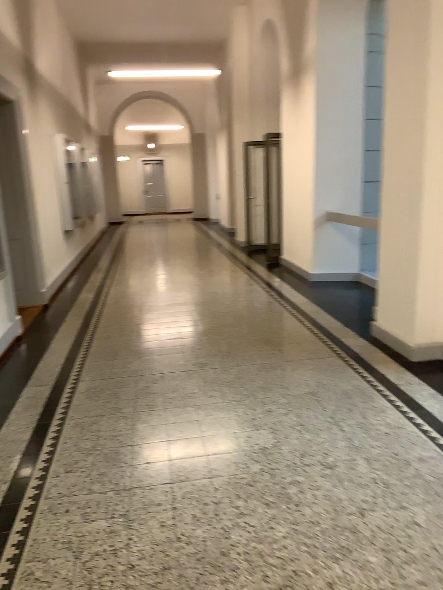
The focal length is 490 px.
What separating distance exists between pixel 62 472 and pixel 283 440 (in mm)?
1187

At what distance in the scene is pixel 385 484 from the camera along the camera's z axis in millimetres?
2340

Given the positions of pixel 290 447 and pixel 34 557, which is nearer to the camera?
pixel 34 557

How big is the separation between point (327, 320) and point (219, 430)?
2.38m

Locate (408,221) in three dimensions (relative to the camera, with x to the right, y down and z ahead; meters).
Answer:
(1.44, -0.56, 3.82)

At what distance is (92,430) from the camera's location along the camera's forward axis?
9.59ft

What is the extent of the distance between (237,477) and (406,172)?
2.63 meters

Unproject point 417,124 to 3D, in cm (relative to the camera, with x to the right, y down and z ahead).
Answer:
(143, -124, 362)

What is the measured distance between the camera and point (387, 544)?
77.2 inches

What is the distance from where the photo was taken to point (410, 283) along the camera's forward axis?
12.5 ft

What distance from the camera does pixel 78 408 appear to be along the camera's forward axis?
3.22m

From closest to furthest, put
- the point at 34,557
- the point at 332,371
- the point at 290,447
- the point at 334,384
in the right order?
1. the point at 34,557
2. the point at 290,447
3. the point at 334,384
4. the point at 332,371

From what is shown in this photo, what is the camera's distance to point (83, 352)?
4.25 meters

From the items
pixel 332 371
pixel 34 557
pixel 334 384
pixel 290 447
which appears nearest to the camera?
pixel 34 557

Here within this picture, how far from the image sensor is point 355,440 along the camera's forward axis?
272cm

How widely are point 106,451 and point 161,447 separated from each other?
0.30 m

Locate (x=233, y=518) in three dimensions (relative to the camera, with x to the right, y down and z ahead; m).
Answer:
(0.05, 0.98, 2.14)

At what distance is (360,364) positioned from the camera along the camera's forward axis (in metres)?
3.80

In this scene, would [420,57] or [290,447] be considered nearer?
[290,447]

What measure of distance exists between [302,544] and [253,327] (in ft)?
9.55

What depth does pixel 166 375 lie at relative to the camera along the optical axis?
3.71m

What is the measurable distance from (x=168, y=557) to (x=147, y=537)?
0.51ft
